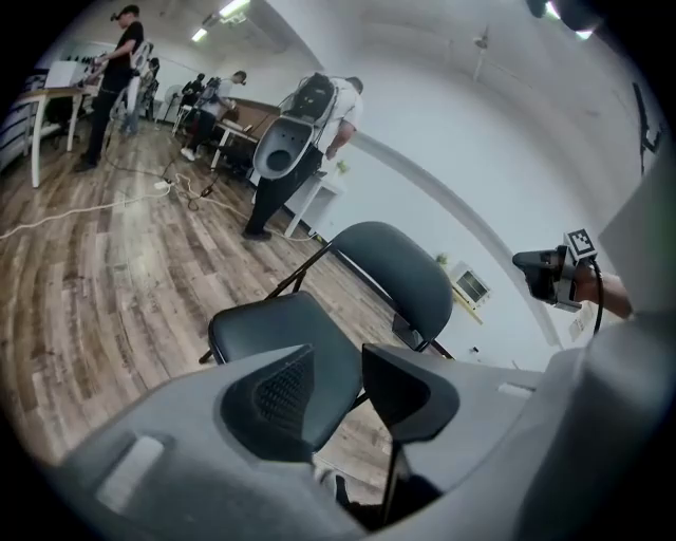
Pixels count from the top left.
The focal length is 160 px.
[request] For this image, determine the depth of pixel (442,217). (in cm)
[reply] 156.7cm
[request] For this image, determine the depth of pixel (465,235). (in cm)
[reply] 150.1cm
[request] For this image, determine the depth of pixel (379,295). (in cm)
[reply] 203.4cm
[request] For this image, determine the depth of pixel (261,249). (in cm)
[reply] 130.2cm
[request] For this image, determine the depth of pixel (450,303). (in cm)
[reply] 41.0cm
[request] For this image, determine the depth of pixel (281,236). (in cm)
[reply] 169.9cm
